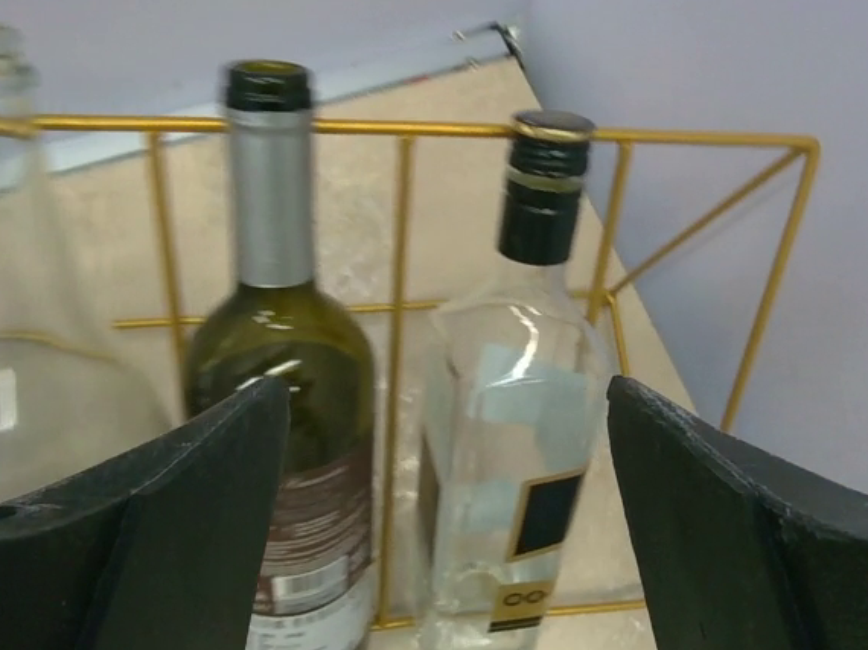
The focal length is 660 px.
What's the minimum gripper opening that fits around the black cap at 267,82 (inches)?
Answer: 1in
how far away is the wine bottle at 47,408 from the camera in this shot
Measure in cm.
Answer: 21cm
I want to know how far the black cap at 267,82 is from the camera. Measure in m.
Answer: 0.19m
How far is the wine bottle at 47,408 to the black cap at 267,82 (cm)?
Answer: 13cm
